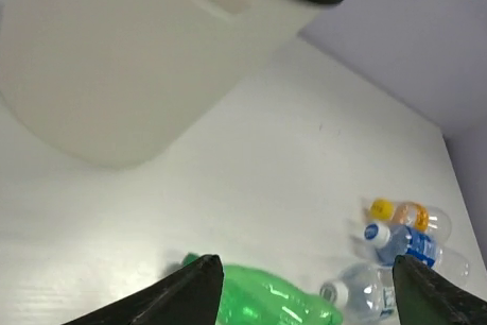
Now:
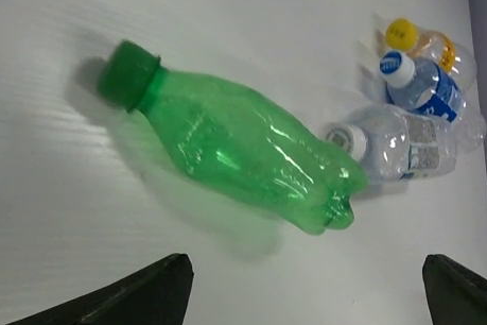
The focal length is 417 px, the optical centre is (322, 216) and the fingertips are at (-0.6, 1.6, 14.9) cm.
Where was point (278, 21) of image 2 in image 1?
[284, 219]
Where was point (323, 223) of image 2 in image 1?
out of view
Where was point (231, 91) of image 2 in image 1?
[248, 271]
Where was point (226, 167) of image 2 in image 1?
[249, 317]
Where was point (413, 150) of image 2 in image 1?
[387, 293]
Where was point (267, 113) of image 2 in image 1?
[269, 282]
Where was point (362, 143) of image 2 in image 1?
[345, 293]
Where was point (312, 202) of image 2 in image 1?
out of view
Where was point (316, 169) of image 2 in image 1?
[303, 313]
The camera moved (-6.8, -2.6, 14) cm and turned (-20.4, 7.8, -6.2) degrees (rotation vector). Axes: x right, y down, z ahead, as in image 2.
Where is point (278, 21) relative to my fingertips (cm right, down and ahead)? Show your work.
Same point in image 1: (284, 219)
Lens distortion: small
Without the rotation = (284, 219) rotated by (20.4, -7.8, 6.2) degrees = (229, 55)
Shift in x = 229 − 278 = -49 px
Pixels from centre = 229 − 322 = -93 px
Depth = (focal length × move right − pixels from centre × move ahead) / shift = (417 × (-6.8) − (-93) × 14) / (-49) = (-2835.6 − (-1302)) / (-49) = -1533.6 / (-49) = 31.3 cm
Right of the camera = (x − centre x) × depth / focal length = (278 − 322) × 31.3 / 417 = -3.3 cm
Down from the camera = (y − centre y) × depth / focal length = (21 − 216) × 31.3 / 417 = -14.6 cm
From the fingertips = (right, down, depth) − fingertips = (-3.3, -14.6, 31.3) − (-0.6, 1.6, 14.9) = (-2.7, -16.2, 16.4) cm
If I closed now, would that point be between the fingertips? no
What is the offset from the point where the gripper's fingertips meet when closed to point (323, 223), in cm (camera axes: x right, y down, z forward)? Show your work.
Same point in image 1: out of view, so can't triangulate
Depth by eye ≈ 25.9 cm
Right of the camera = (x − centre x) × depth / focal length = (323 − 322) × 25.9 / 417 = 0.1 cm
Down from the camera = (y − centre y) × depth / focal length = (223 − 216) × 25.9 / 417 = 0.4 cm
From the fingertips = (right, down, depth) − fingertips = (0.1, 0.4, 25.9) − (-0.6, 1.6, 14.9) = (0.7, -1.2, 11.0) cm
If I closed now, would that point be between the fingertips? no
